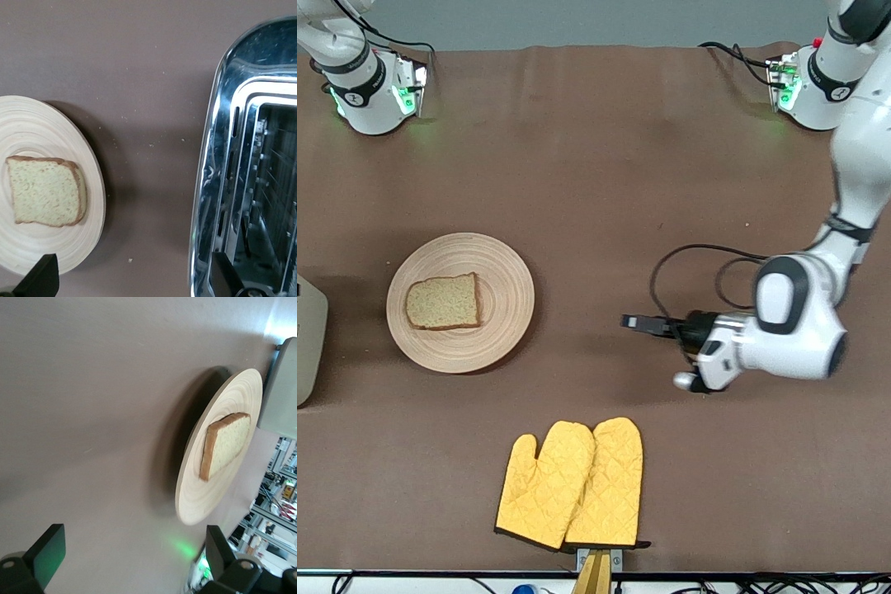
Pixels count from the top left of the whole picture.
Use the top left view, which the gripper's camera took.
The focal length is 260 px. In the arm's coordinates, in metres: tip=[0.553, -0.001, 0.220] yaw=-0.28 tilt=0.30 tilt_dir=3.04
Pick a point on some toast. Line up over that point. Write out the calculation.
Toast: pixel (43, 190)
Where the gripper would land: (188, 178)
Error right in the image ~ -0.225 m
Error up in the image ~ -0.024 m
Image right, in the arm's axes = (cos(yaw), sin(yaw)) = (cos(-0.28), sin(-0.28)) = (0.961, -0.276)
Image up, in the arm's axes = (-sin(yaw), cos(yaw)) = (0.276, 0.961)
Move = error right * image right + error up * image up = -0.225 * (0.961, -0.276) + (-0.024) * (0.276, 0.961) = (-0.223, 0.039) m
New position = tip + move = (0.553, -0.001) + (-0.223, 0.039) = (0.330, 0.038) m
Distance to move = sqrt((-0.223)**2 + 0.039**2) = 0.226 m
Lined up to begin with (within 0.02 m)? 0.226 >= 0.02, so no
